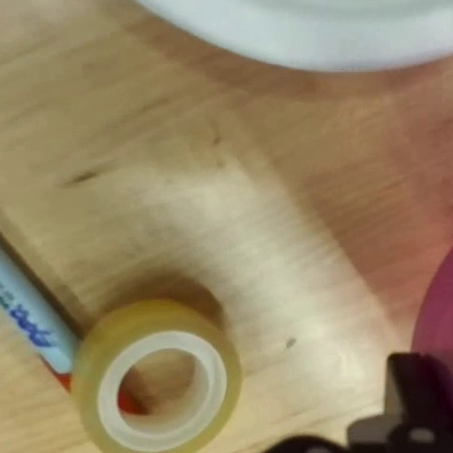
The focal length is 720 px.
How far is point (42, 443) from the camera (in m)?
0.224
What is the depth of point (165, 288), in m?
0.203
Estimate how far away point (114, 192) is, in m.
0.185
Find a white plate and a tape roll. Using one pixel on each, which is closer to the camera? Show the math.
White plate: at (315, 20), depth ≈ 15.1 cm
Tape roll: at (157, 326), depth ≈ 19.2 cm
Compare the depths: 15.1 < 19.2
Closer: white plate
